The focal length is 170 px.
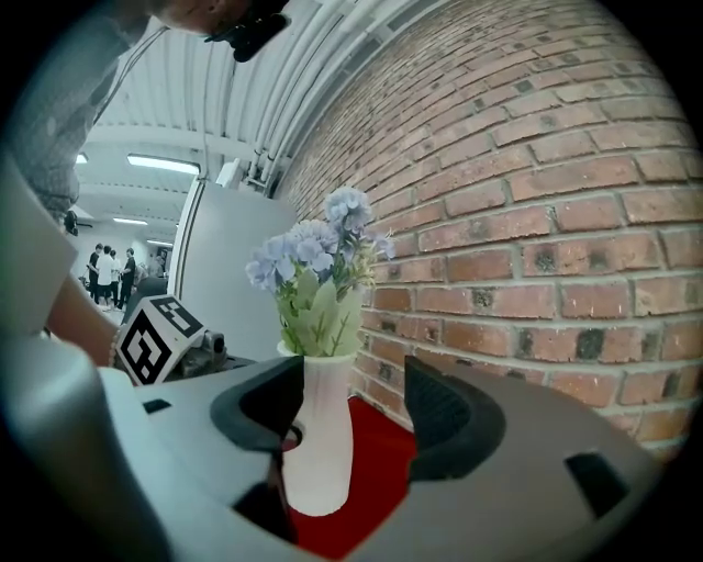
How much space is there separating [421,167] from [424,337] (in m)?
0.371

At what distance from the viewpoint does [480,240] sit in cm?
22.7

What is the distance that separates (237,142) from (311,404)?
2669 mm

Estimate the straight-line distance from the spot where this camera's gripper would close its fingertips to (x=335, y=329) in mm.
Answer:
35

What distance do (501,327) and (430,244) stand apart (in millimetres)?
192

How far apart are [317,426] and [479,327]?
0.259 meters

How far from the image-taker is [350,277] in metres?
0.149

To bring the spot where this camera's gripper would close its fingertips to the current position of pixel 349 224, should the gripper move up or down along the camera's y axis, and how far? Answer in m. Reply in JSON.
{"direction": "up", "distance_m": 0.103}

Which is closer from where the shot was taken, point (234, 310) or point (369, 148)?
point (369, 148)

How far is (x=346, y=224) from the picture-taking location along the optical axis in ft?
0.479

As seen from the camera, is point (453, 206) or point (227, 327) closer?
point (453, 206)

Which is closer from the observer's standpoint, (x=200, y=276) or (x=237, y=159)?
(x=200, y=276)

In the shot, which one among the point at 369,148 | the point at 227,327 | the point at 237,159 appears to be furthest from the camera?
the point at 237,159

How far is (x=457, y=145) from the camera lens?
25.1 centimetres

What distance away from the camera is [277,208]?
2.560 feet

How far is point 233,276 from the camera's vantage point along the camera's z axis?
64.9 centimetres

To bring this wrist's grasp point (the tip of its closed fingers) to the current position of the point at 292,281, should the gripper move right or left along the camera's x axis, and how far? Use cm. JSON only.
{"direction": "left", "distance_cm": 4.0}

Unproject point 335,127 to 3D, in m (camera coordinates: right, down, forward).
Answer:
(-0.088, -0.869, 0.757)

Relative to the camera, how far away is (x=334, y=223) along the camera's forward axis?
14.8 centimetres

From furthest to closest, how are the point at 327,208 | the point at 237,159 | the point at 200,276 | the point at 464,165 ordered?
1. the point at 237,159
2. the point at 200,276
3. the point at 464,165
4. the point at 327,208

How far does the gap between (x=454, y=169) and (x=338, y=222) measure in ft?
0.967

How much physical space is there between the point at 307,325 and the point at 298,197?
1.217m

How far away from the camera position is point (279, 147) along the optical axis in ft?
4.421

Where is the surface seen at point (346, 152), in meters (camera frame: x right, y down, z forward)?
(-0.019, -0.547, 0.613)

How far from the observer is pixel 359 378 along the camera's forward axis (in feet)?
1.379

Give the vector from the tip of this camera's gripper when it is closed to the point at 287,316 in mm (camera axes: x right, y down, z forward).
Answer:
(-46, -22, 25)

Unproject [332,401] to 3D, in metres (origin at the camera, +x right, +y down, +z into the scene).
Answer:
(-0.017, 0.114, 0.134)
